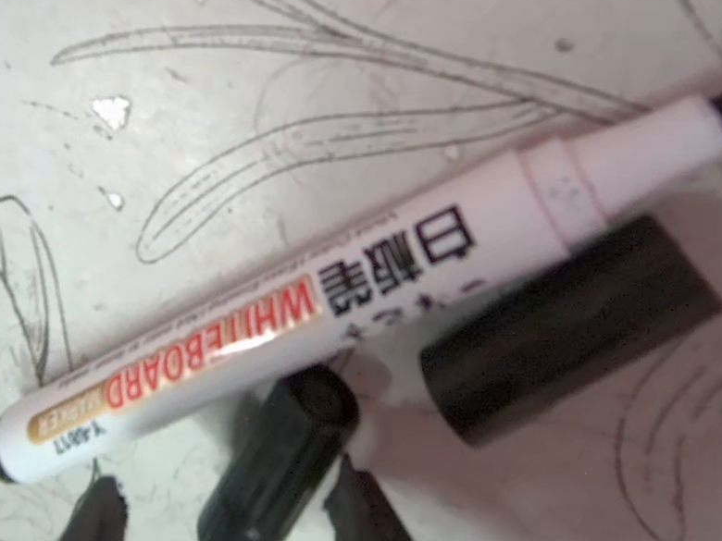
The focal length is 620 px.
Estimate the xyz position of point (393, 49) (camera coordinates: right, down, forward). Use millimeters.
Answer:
(4, -28, 83)

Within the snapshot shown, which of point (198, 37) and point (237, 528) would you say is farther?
point (237, 528)

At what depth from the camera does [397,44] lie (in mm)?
83

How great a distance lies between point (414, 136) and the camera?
0.088m

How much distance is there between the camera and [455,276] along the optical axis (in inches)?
3.22

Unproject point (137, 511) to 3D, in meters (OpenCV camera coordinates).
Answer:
(-0.045, 0.044, 0.125)

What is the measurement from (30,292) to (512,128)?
86 mm

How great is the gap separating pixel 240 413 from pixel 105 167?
46 mm

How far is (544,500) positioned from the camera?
0.359 feet

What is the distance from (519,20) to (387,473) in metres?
0.070

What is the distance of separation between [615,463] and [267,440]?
1.96 inches

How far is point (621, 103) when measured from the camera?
0.083 meters

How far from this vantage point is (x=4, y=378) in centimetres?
11.7

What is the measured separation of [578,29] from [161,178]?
0.201 ft

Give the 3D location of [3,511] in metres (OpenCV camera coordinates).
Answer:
(-0.078, 0.049, 0.133)

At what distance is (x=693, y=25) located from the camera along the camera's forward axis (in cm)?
7.9

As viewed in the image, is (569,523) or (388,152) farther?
(569,523)

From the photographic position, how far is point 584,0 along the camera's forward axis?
7.9 centimetres

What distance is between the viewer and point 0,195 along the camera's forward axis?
10.1cm

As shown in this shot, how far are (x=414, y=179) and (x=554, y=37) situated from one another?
24mm

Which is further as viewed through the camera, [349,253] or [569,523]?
[569,523]
